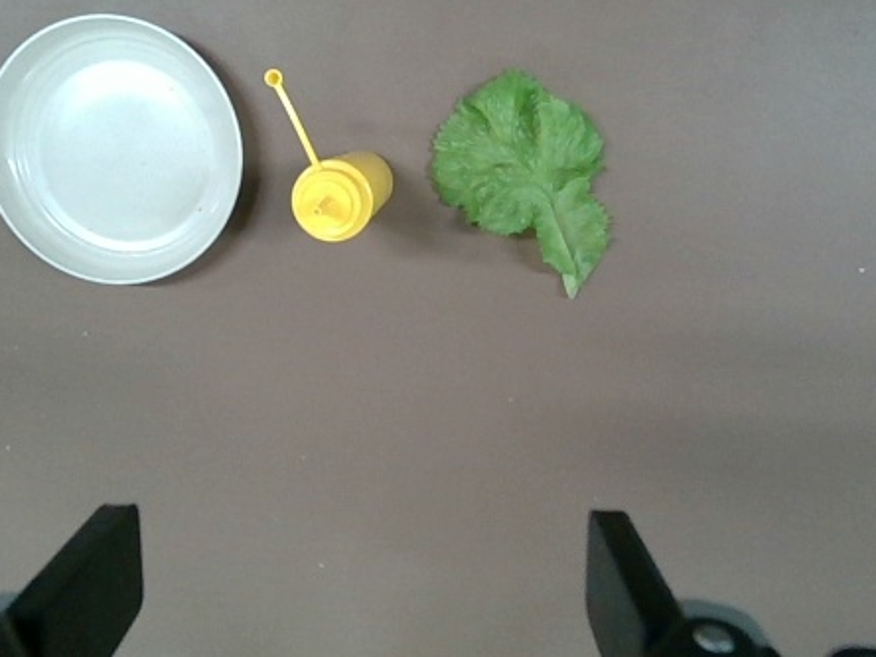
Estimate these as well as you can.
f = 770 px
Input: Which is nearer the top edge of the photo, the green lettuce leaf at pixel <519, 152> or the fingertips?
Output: the green lettuce leaf at pixel <519, 152>
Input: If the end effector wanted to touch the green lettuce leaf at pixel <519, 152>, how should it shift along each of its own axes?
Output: 87 millimetres right / 84 millimetres up / 407 millimetres forward
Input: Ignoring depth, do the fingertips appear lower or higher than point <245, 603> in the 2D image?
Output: higher
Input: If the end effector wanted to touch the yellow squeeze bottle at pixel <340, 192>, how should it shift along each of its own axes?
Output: 32 millimetres left / 61 millimetres up / 277 millimetres forward
